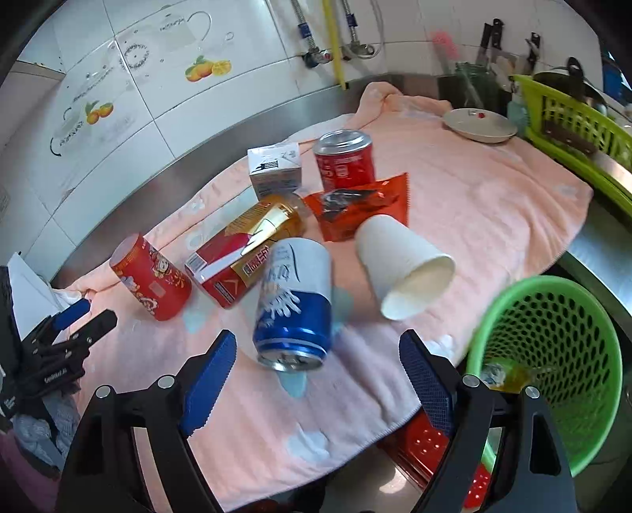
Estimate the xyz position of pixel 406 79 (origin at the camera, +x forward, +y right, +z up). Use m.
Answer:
(0.505, 0.263, 0.544)

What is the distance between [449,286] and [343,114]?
527mm

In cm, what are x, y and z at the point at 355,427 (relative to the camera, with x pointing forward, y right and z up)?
(16.7, 3.3, -13.0)

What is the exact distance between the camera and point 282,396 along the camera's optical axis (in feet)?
0.636

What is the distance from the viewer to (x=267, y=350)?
171 millimetres

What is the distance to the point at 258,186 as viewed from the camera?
0.292 m

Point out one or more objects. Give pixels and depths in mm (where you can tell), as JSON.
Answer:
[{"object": "upright red soda can", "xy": [345, 160], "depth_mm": 222}, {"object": "green perforated plastic basket", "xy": [553, 343]}, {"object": "tipped white paper cup", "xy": [403, 268], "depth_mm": 172}, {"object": "orange foil wrapper", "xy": [363, 209], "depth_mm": 230}, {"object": "pink towel", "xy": [494, 205], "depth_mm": 256}]

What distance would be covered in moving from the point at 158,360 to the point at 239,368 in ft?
0.420

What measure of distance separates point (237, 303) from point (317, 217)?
0.446 feet

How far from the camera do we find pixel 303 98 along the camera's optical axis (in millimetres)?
466

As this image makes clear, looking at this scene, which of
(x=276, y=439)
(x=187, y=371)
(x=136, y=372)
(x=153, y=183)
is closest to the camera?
(x=187, y=371)

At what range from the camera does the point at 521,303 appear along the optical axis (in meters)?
0.220

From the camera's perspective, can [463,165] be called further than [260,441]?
Yes

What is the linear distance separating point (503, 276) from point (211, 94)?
1.931 ft

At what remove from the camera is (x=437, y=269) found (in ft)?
0.660

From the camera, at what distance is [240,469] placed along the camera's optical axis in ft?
0.500

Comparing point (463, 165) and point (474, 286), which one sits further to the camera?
point (463, 165)

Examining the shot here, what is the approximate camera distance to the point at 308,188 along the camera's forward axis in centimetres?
39.2
